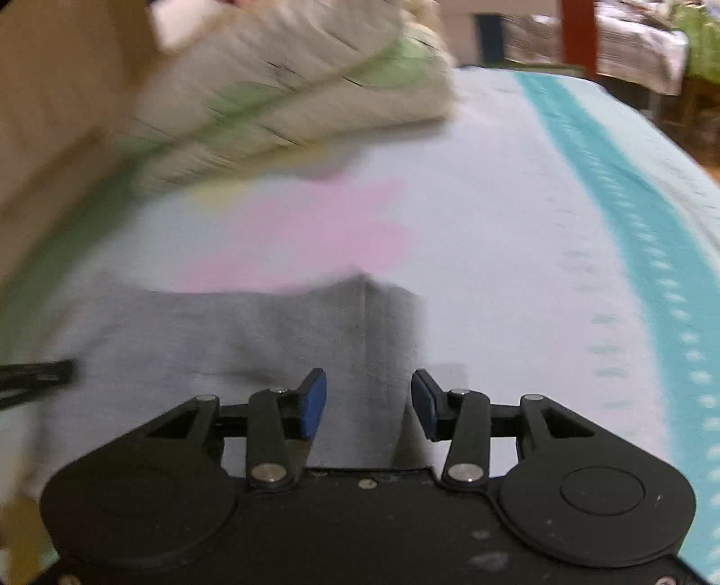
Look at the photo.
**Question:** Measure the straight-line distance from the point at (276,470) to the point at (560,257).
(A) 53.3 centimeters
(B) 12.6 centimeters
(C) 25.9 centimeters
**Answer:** C

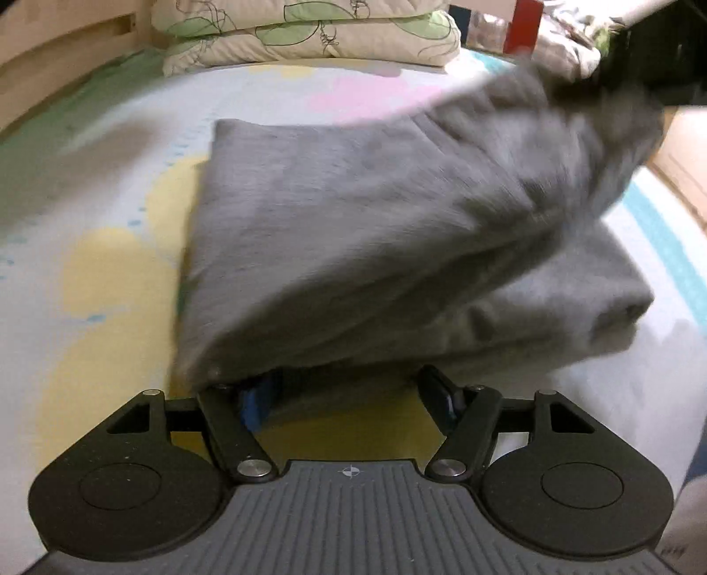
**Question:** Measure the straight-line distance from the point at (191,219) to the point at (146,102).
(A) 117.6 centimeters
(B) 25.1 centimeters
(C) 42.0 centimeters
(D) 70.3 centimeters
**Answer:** C

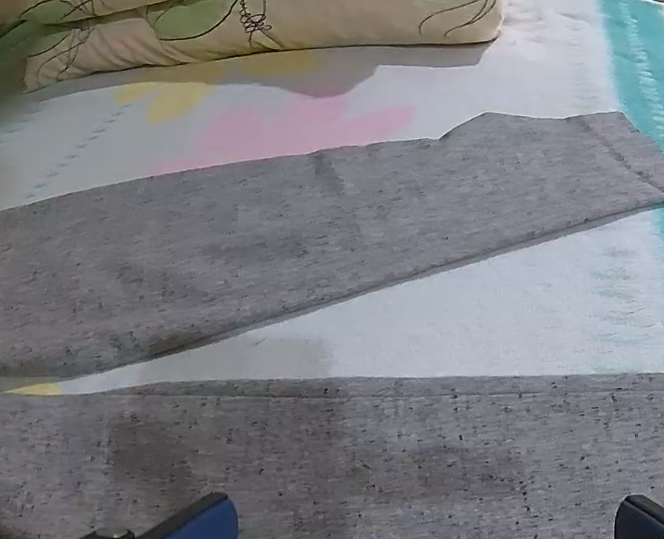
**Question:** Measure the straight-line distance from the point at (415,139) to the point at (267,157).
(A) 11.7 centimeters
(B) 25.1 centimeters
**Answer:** A

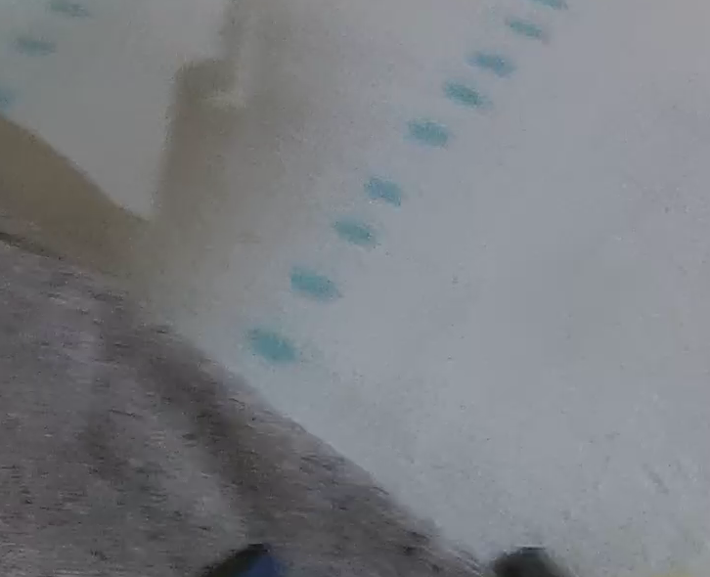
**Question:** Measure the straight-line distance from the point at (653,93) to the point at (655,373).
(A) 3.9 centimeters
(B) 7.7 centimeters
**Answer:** B

